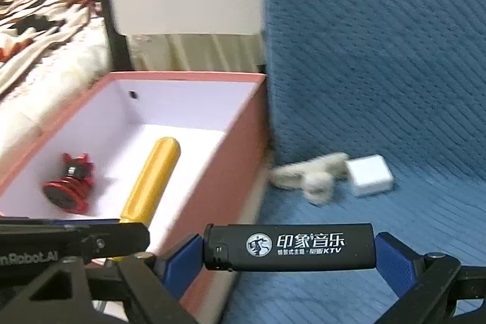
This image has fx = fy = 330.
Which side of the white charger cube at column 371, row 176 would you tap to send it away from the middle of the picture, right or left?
left
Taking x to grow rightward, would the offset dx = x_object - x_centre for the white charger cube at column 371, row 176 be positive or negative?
positive
